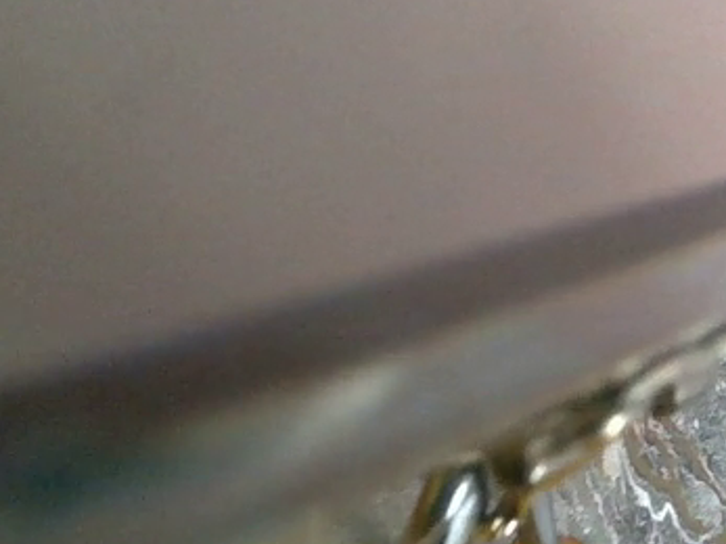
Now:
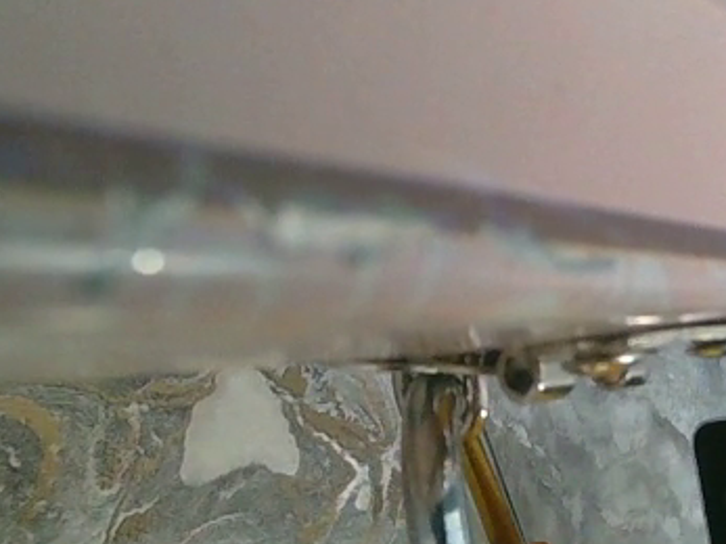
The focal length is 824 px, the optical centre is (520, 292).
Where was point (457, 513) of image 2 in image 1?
moved
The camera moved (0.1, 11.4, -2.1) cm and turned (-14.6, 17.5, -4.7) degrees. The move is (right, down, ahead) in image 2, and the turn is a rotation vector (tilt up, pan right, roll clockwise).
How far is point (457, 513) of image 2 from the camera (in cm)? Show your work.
In image 1: it moved, so can't triangulate
Depth: about 6.0 cm
